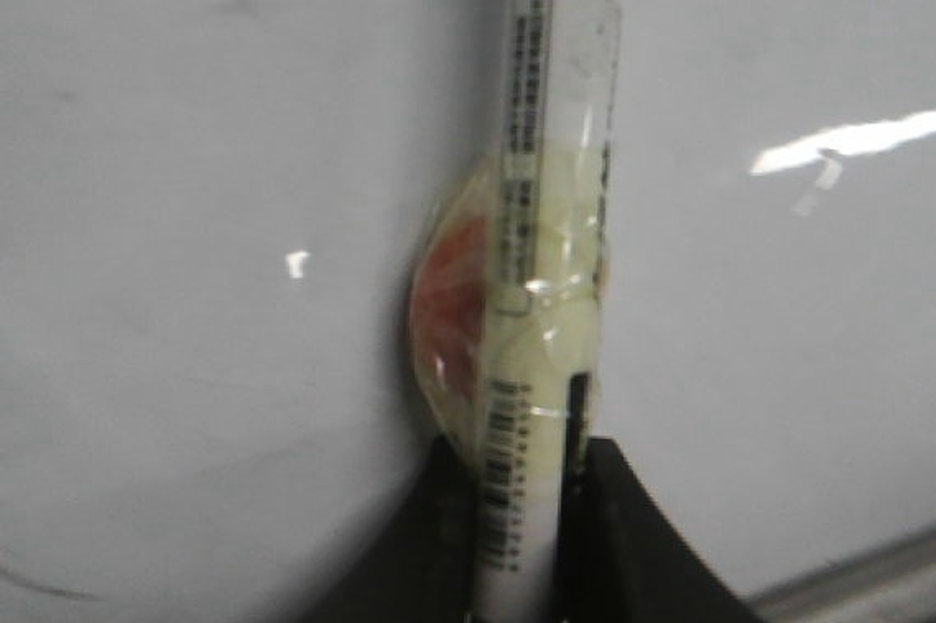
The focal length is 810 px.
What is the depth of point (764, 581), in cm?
16.2
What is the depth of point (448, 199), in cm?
12.6
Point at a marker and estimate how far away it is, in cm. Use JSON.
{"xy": [538, 347], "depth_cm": 10.2}
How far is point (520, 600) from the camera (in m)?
0.10
